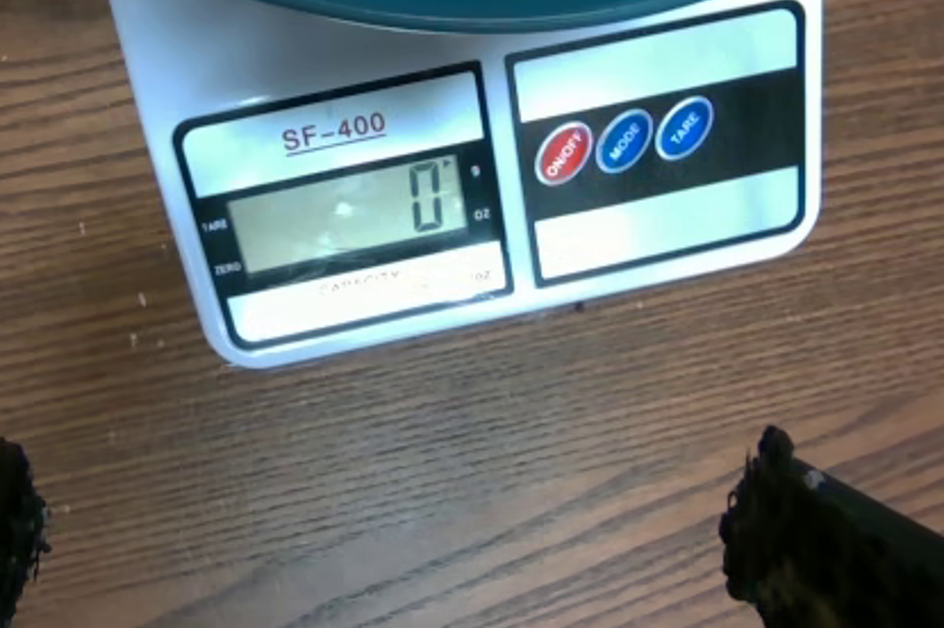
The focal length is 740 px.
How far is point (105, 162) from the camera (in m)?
0.179
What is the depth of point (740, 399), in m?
0.205
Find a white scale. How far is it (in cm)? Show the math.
Location: (426, 183)
Endpoints: (151, 152), (820, 172)
Apparent size = √((820 − 151)² + (172 − 152)²) = 669 px
Actual size ≈ 15.5 cm
Depth = focal length × actual size ÷ apparent size = 740 × 15.5 ÷ 669 = 17.1 cm
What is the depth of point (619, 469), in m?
0.207
